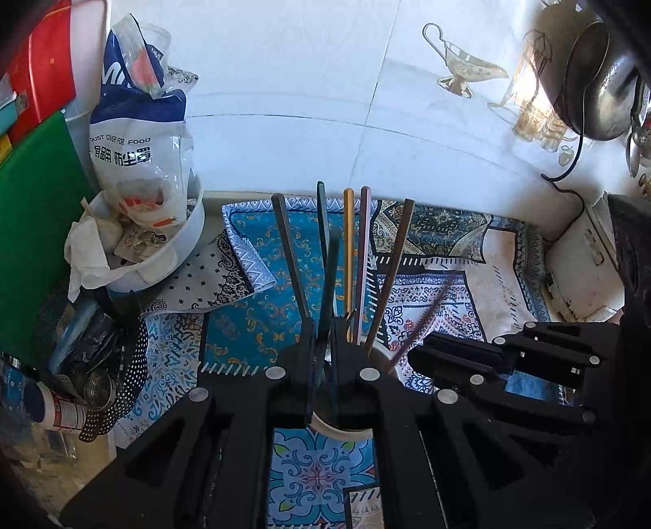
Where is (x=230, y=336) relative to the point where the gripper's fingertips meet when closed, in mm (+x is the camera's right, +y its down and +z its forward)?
(-114, 55, 145)

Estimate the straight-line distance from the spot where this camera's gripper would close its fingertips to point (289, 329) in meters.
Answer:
0.176

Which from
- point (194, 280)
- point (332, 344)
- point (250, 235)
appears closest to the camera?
point (332, 344)

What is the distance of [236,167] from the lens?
317 millimetres

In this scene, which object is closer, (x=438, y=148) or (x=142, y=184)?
(x=142, y=184)

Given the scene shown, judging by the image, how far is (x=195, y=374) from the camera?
240 mm

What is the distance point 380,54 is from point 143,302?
1.248 feet

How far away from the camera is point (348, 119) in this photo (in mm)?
271

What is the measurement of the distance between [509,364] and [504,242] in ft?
1.452

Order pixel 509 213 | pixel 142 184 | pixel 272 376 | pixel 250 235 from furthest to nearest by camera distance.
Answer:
pixel 509 213, pixel 250 235, pixel 142 184, pixel 272 376

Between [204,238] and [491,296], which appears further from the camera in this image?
[491,296]

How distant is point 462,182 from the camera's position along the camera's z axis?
0.346m

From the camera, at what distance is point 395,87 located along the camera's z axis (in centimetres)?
23.2

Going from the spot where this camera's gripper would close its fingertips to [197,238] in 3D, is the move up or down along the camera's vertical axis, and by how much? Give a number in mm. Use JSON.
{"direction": "up", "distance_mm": 62}

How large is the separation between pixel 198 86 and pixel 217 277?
0.245 m

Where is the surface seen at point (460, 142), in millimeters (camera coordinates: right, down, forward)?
(189, -168, 287)

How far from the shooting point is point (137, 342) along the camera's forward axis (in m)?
0.199

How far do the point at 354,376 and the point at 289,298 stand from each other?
0.245 m

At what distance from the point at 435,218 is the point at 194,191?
36.2 cm

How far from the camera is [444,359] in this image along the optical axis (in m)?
0.113

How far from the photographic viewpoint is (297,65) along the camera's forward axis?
0.209m

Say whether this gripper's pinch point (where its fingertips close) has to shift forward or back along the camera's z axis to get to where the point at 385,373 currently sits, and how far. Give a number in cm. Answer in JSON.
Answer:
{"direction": "back", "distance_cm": 5.2}

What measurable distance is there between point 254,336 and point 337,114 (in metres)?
0.285

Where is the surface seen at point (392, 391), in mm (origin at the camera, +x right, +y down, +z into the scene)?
(21, 41, 70)

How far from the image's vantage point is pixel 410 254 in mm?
395

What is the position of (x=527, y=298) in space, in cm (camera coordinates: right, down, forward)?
(41.3, 7.6, 38.9)

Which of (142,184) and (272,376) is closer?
(272,376)
